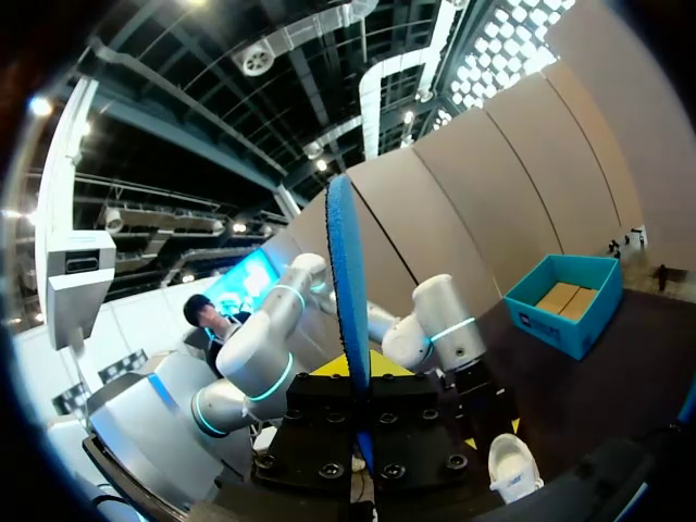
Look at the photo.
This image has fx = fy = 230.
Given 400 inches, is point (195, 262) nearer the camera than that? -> yes
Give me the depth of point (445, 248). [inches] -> Point (445, 248) sits about 70.4 inches away.
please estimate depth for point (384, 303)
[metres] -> Around 1.852 metres.
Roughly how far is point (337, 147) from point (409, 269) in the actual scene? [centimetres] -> That's roughly 548.5 centimetres.
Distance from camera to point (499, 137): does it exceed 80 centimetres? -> yes
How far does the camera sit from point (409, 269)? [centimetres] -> Roughly 167.8 centimetres.
